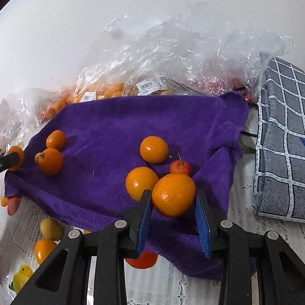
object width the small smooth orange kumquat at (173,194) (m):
0.034
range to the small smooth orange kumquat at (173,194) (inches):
4.0
